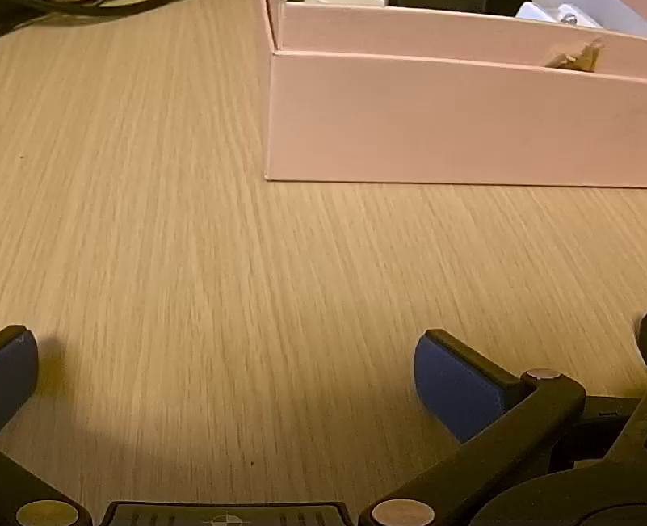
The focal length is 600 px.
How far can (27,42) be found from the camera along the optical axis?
0.29 m

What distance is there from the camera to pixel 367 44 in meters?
0.19

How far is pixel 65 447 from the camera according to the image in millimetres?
136

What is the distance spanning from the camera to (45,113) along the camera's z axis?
239mm

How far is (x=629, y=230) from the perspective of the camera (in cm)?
22.3

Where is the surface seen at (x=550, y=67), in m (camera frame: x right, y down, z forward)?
(0.083, -0.067, 0.198)

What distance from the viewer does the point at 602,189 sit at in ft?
0.79

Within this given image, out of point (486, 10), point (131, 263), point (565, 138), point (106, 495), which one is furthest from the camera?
point (486, 10)

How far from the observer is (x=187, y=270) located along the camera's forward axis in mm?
184

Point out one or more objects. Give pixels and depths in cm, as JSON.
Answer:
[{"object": "wooden desk", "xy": [142, 226], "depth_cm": 19.6}]

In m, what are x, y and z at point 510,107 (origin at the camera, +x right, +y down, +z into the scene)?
(0.069, -0.054, 0.206)

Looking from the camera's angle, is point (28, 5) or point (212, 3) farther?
point (212, 3)

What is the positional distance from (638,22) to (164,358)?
10.94 inches

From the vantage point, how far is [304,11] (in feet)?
0.58

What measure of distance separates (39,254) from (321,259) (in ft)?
0.30

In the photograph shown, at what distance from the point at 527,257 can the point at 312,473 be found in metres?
0.11

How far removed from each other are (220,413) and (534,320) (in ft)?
0.33

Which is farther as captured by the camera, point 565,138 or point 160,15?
point 160,15
